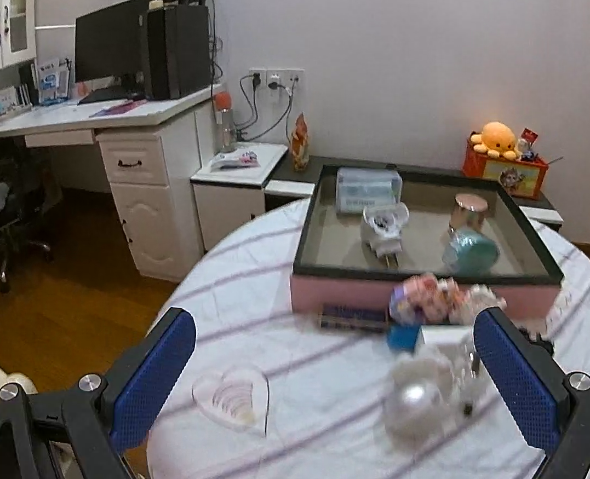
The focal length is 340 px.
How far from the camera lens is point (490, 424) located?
20.9cm

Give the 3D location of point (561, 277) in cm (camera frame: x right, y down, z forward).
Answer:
(26.8, 4.6, 26.4)

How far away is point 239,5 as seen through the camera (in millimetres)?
1185

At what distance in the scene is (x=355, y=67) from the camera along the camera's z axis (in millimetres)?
1249

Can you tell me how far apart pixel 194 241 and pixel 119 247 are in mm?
586

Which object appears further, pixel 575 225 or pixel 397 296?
pixel 575 225

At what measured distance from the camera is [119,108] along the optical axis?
1.108 metres

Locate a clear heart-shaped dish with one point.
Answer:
(233, 397)

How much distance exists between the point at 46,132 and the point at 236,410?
1.456 meters

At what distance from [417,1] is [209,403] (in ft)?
4.700

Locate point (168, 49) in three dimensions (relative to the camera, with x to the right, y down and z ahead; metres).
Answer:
(-0.489, -0.685, 1.043)

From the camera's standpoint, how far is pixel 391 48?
1168 millimetres

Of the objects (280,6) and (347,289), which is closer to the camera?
(347,289)

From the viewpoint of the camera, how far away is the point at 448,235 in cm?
42.8

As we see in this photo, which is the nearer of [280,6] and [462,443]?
[462,443]

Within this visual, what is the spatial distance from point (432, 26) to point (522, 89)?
1.600ft

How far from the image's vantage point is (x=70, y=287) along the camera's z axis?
1369mm

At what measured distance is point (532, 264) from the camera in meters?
0.328
